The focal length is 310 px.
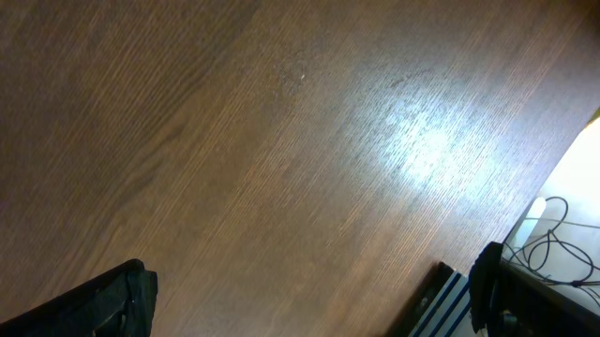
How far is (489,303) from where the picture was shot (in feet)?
0.268

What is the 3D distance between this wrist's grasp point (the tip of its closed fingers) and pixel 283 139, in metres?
0.203

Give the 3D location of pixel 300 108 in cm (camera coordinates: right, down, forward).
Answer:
(0.3, -5.6, 28.6)

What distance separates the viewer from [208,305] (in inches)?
11.98

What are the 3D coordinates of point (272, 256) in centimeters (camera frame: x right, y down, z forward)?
(-2.5, 9.0, 30.9)

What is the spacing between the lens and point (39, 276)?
0.870ft

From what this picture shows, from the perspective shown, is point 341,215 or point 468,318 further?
point 468,318

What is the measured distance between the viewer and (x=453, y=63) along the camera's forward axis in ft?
1.020

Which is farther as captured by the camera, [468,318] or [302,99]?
[468,318]

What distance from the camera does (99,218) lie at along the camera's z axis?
0.874 ft

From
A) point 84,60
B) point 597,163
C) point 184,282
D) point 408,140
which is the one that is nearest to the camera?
point 84,60

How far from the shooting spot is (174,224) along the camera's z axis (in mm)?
281

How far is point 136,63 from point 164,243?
0.161 metres

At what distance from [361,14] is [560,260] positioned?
406mm

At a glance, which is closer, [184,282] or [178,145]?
[178,145]

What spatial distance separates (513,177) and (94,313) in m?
0.417

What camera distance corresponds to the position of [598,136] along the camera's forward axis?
37.2 centimetres

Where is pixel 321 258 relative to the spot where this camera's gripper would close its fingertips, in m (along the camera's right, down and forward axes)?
(0.025, 0.062, 0.227)

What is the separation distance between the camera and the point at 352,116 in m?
0.299

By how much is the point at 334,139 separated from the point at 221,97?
113 millimetres

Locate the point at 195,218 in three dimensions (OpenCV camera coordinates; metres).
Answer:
(-0.095, 0.048, 0.285)

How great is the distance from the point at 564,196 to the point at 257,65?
407 mm

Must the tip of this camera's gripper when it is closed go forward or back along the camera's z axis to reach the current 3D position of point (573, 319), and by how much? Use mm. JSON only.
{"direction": "back", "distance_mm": 37}

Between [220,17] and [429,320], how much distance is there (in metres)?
0.389

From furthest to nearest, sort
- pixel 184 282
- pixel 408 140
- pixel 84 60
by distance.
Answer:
pixel 408 140 → pixel 184 282 → pixel 84 60

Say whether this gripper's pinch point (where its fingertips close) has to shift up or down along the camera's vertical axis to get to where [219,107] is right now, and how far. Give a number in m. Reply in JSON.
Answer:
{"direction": "up", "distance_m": 0.088}

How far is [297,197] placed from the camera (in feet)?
0.992
